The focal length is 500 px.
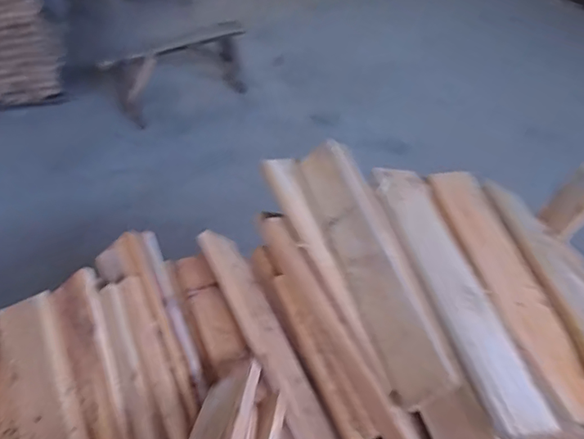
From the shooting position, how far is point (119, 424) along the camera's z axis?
2.255ft

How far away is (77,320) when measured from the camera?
78.7 centimetres

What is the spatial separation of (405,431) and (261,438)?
0.725ft

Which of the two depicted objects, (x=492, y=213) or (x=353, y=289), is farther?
(x=492, y=213)

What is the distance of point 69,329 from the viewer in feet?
2.585

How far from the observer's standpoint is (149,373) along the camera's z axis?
73.0cm

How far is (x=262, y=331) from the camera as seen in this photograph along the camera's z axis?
807 millimetres

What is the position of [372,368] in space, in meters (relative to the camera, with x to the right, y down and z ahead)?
(0.122, 0.226, 0.746)

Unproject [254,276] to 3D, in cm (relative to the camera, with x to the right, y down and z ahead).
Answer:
(-7.0, 10.8, 93.7)

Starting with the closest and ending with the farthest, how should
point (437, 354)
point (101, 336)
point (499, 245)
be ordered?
point (437, 354)
point (101, 336)
point (499, 245)

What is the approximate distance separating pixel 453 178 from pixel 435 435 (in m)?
0.509

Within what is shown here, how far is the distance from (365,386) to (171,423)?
0.291 metres

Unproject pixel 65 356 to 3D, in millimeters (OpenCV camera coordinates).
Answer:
(-348, 212, 757)

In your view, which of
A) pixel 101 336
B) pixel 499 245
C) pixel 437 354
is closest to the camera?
pixel 437 354

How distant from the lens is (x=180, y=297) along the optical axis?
0.878 meters

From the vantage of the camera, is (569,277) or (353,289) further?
(569,277)

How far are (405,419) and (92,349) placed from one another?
481 millimetres

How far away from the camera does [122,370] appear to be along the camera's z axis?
0.733 metres

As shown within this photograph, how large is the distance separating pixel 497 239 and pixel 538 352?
234 millimetres

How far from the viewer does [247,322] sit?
0.811m

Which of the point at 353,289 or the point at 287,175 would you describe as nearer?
the point at 353,289

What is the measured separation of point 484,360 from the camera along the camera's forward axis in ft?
2.181
